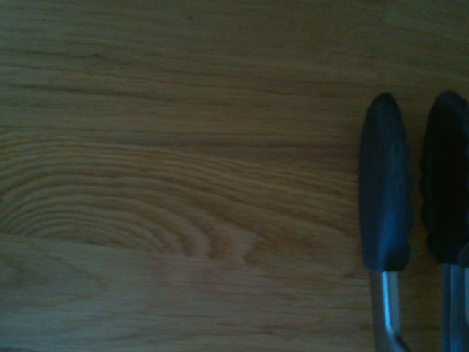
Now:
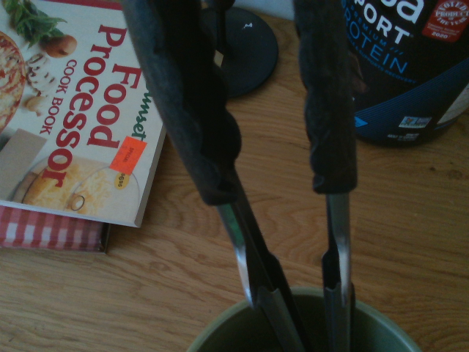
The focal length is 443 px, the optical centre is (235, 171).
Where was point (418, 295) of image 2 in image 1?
out of view
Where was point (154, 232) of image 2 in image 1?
out of view
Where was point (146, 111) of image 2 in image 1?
out of view
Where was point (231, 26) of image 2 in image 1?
out of view
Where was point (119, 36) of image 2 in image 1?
out of view
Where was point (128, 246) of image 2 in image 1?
out of view
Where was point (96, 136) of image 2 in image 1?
out of view
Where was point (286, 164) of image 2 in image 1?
out of view
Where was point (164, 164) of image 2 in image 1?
out of view
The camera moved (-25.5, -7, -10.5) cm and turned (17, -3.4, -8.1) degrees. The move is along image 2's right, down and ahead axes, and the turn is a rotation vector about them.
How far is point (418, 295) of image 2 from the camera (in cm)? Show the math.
Match in image 1: out of view, so can't triangulate
Estimated depth ≈ 33.7 cm
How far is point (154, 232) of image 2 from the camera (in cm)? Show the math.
Match in image 1: out of view, so can't triangulate
Estimated depth ≈ 35.1 cm
